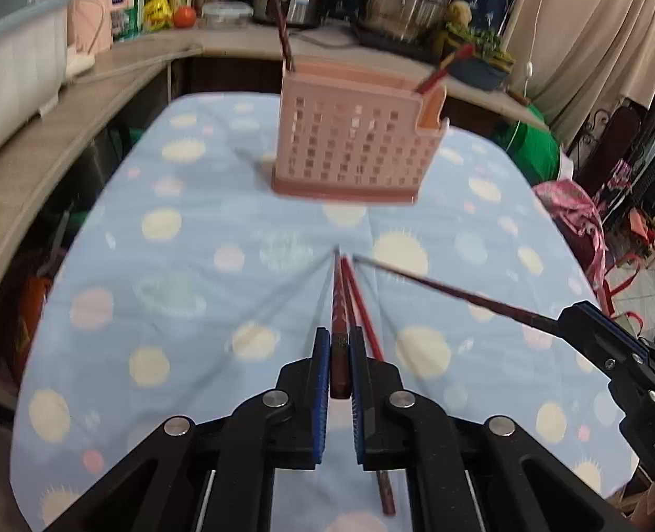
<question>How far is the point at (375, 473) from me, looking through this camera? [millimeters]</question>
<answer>approximately 201 millimeters</answer>
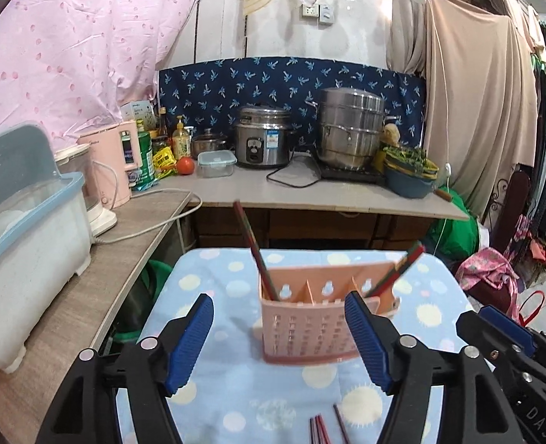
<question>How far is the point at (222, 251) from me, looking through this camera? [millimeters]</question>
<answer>approximately 556 millimeters</answer>
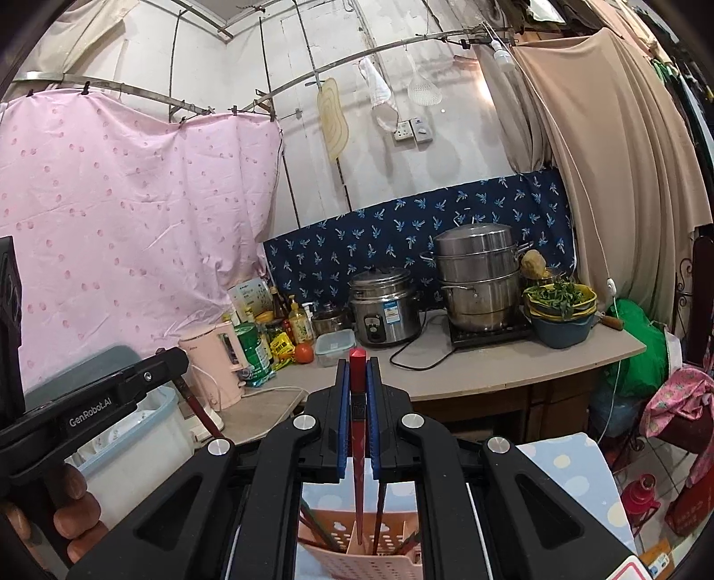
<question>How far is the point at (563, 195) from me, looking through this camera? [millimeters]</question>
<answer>approximately 863 millimeters</answer>
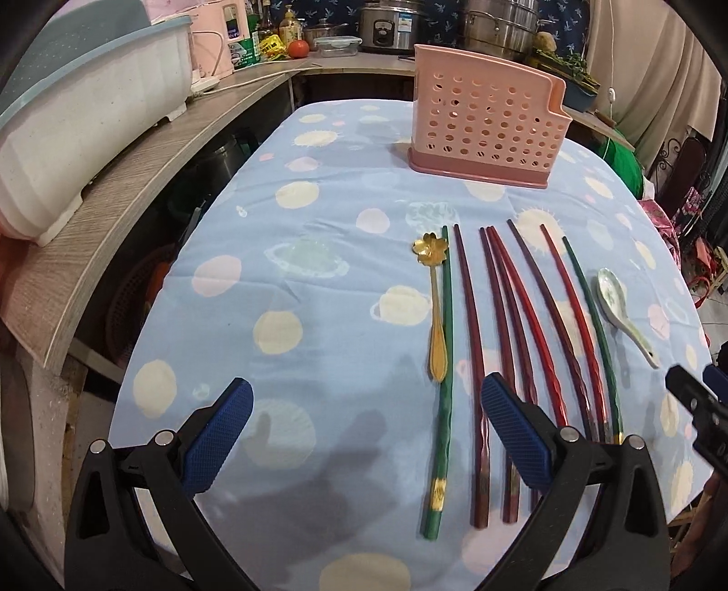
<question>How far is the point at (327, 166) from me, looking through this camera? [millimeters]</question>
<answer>approximately 300 millimeters</answer>
